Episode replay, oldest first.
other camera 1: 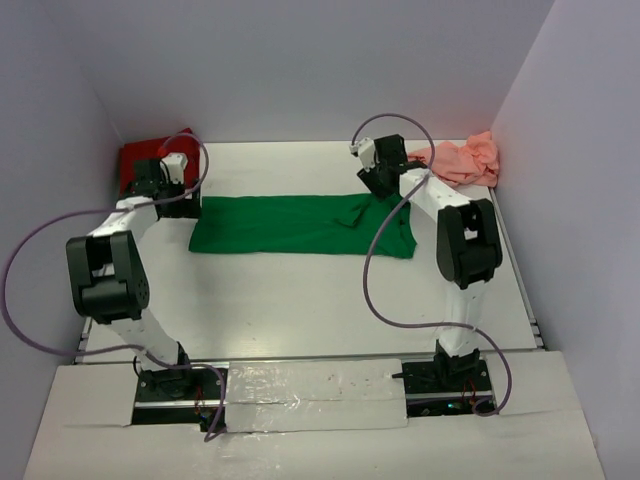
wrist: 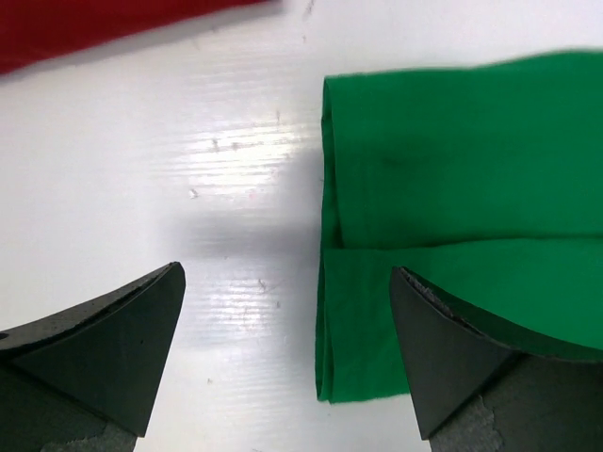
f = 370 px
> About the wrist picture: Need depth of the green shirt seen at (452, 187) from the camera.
Maybe 20.1 centimetres.
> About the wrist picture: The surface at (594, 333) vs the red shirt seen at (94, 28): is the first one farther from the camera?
yep
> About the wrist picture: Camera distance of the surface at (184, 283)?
It's roughly 15.2 centimetres from the lens.
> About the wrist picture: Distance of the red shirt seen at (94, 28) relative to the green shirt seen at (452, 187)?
Just about 20.0 centimetres.
